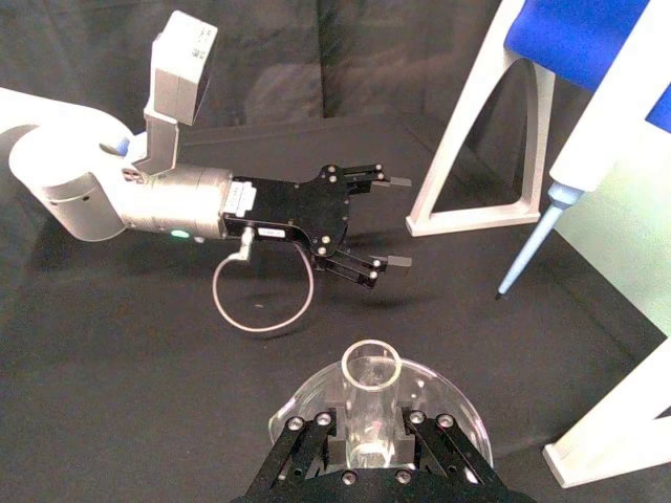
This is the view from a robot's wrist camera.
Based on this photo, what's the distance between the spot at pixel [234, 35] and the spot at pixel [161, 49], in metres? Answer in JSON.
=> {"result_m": 0.479}
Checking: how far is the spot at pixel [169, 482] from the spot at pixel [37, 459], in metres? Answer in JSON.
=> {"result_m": 0.099}
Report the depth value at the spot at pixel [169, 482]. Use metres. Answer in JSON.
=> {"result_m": 0.278}
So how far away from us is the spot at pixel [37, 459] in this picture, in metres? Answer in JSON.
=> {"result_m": 0.289}
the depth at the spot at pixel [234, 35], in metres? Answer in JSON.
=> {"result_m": 0.618}
